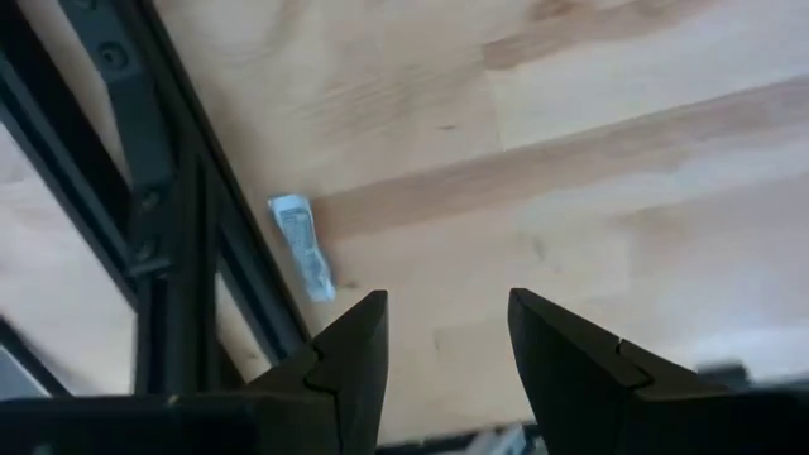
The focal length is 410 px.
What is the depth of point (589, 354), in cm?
6.8
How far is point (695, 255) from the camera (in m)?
0.210
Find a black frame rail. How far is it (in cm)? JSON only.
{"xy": [167, 226], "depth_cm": 14.7}
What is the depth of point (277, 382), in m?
0.061
